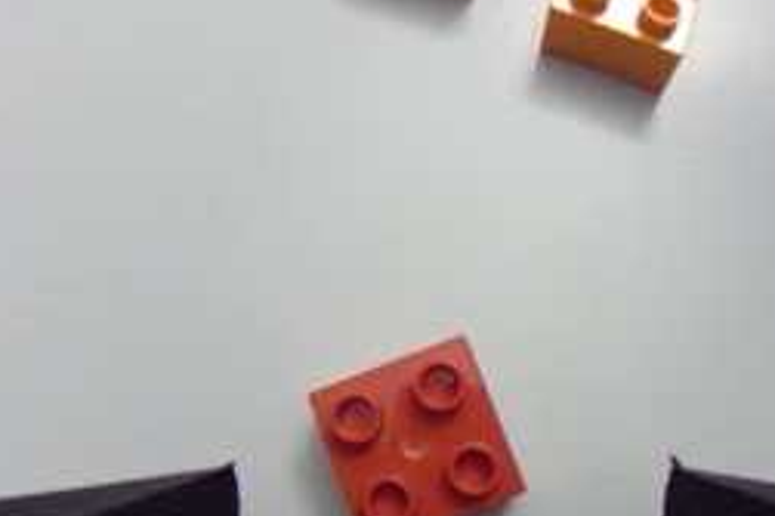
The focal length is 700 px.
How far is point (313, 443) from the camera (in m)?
0.14
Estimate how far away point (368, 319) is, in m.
0.15
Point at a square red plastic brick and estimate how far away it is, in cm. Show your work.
Location: (412, 437)
Opposite edges: (334, 475), (495, 413)
Apparent span = sqrt((495 - 334)^2 + (475 - 413)^2) = 173 px
Real span ≈ 3.1 cm
Distance from the camera = focal length * real span / apparent span = 700 * 3.1 / 173 = 12.5 cm
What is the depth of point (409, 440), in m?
0.12
